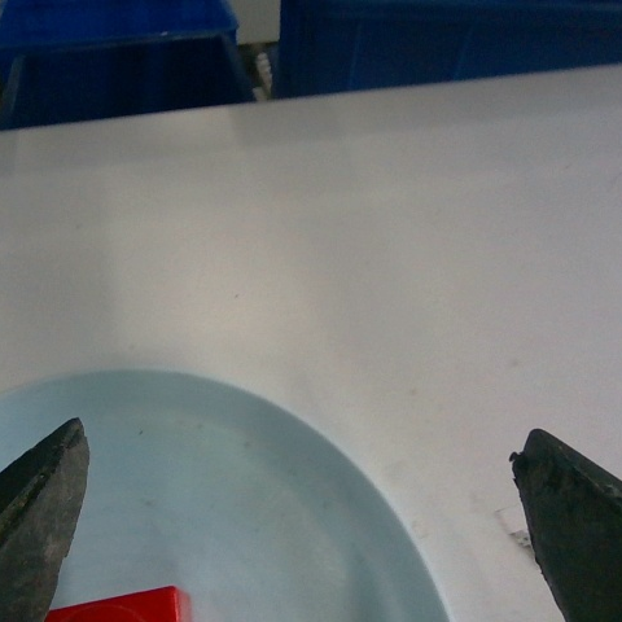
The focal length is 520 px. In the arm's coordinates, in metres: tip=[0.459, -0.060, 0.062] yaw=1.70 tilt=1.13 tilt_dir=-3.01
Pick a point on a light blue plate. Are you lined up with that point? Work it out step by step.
Light blue plate: at (220, 494)
Going straight down, the gripper lands at: (285, 523)
Offset right in the picture: about -0.020 m
Offset up in the picture: about 0.009 m
Picture right, in the arm's axes = (cos(yaw), sin(yaw)) = (cos(1.70), sin(1.70)) = (-0.129, 0.992)
Picture up, in the arm's axes = (-sin(yaw), cos(yaw)) = (-0.992, -0.129)
Move = offset right * picture right + offset up * picture up = -0.020 * (-0.129, 0.992) + 0.009 * (-0.992, -0.129) = (-0.006, -0.021) m
Goal = tip + move = (0.459, -0.060) + (-0.006, -0.021) = (0.453, -0.081) m
Distance to move = sqrt((-0.006)^2 + (-0.021)^2) = 0.022 m
Lined up (within 0.02 m)? 0.022 >= 0.02, so no
